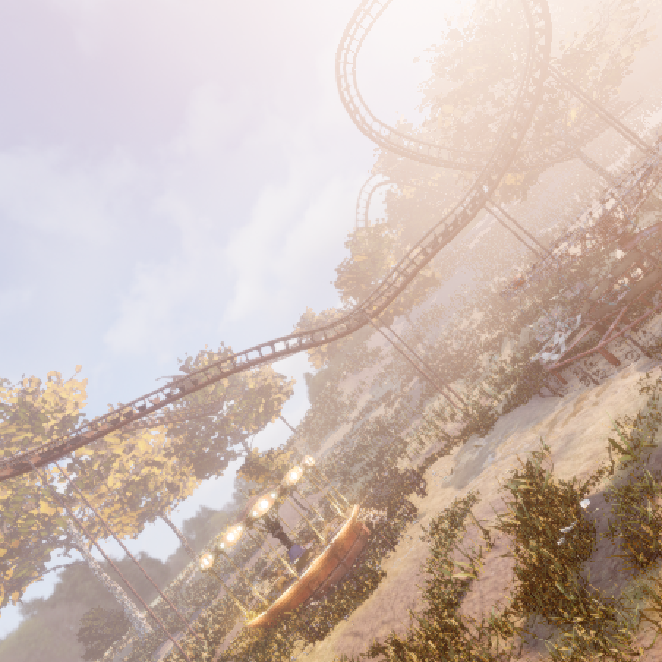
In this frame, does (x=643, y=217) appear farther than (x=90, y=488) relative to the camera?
No

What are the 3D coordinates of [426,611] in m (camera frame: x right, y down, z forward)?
(2.43, 7.02, 11.58)

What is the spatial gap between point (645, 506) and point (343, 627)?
37.3ft

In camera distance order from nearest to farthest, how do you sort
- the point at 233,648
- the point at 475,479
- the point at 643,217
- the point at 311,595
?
the point at 475,479 → the point at 311,595 → the point at 233,648 → the point at 643,217

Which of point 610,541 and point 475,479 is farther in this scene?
point 475,479

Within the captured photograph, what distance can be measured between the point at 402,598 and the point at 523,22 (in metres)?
40.9

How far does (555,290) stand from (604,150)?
41.9 m

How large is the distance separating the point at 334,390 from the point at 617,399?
214ft

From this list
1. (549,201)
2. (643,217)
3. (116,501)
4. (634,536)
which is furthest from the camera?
(549,201)

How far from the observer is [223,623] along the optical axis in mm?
29631

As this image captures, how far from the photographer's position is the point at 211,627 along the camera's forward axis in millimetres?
30825

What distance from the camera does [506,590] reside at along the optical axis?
372 inches

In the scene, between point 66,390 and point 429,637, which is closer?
point 429,637

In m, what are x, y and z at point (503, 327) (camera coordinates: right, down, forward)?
(15.25, -0.30, 40.84)

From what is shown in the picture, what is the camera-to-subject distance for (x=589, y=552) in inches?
322

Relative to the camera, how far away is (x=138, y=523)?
57572mm

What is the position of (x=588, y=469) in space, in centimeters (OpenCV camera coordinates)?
(608, 327, 1083)

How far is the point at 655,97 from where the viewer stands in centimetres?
6167

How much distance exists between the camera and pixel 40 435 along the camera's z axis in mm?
54357

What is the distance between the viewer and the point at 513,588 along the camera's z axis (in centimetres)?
933

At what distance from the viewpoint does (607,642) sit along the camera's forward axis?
6.15 metres

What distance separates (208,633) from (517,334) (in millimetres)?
29519

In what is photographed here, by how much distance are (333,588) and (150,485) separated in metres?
44.9
